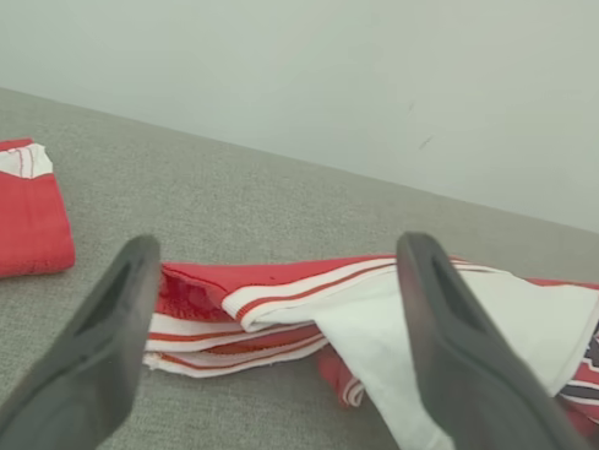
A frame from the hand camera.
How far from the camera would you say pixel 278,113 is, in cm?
67 centimeters.
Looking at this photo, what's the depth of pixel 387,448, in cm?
25 centimeters.
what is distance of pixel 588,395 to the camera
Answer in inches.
10 inches.
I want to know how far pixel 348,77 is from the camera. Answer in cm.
66 centimeters.
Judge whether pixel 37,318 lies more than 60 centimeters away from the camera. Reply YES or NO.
NO.
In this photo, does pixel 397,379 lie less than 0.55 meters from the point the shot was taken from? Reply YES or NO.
YES.
